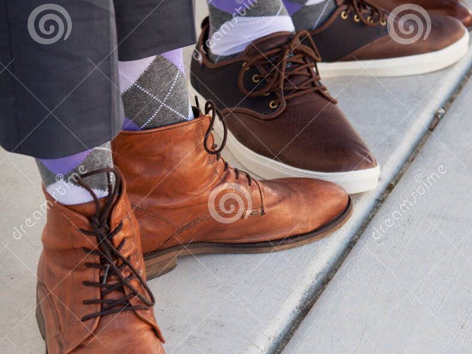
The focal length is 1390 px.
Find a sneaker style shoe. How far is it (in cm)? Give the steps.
Location: (284, 112)
Edges: (200, 39), (369, 189)
Span in the image = sqrt((369 - 200)**2 + (189 - 39)**2) = 226 px
Physical span ~ 22.1 cm
Depth = focal length * physical span / span in the image = 1390 * 22.1 / 226 = 135.9 cm
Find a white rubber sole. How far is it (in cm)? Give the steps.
Location: (288, 171)
Edges: (225, 153), (375, 185)
Span in the image = sqrt((375 - 225)**2 + (185 - 153)**2) = 153 px
Physical span ~ 15.1 cm
Depth = focal length * physical span / span in the image = 1390 * 15.1 / 153 = 137.2 cm
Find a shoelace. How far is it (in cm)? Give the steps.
Location: (111, 257)
Edges: (97, 172), (121, 309)
Span in the image = sqrt((121 - 97)**2 + (309 - 172)**2) = 139 px
Physical span ~ 11.2 cm
Depth = focal length * physical span / span in the image = 1390 * 11.2 / 139 = 112.0 cm
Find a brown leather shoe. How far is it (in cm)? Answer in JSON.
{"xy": [106, 338], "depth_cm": 110.6}
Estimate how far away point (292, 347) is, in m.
1.179
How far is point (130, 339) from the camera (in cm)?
111.0
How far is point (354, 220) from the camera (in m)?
1.317
